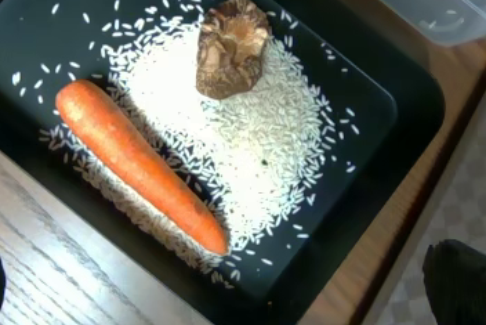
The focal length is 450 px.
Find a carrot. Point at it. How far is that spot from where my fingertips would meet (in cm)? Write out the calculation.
Where the fingertips would meet: pixel (211, 266), depth ≈ 9.5 cm
Carrot: pixel (94, 118), depth ≈ 25.3 cm
Ahead = object depth − fingertip depth = 25.3 − 9.5 = 15.8 cm
Right of the fingertips ≈ -6.7 cm
Down from the fingertips ≈ -2.8 cm
Distance = √(ahead² + right² + down²) = √(15.8² + (-6.7)² + (-2.8)²) = 17.4 cm
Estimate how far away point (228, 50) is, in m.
0.268
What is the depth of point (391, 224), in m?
0.288
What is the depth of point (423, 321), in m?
0.284
